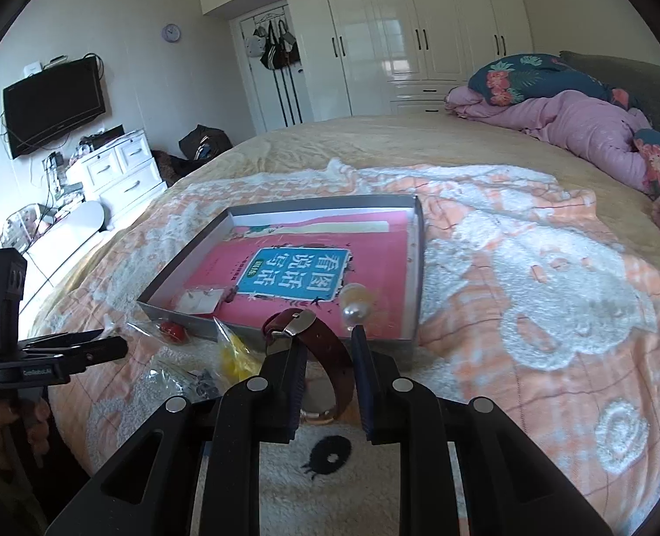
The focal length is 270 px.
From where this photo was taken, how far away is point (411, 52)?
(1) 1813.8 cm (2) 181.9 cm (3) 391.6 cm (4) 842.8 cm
2
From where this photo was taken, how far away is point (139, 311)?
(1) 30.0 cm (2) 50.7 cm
1
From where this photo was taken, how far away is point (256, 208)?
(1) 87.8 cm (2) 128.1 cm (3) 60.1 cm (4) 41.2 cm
4
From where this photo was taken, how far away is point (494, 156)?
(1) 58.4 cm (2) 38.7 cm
1
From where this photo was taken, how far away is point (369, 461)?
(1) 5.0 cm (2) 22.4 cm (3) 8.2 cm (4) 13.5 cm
4
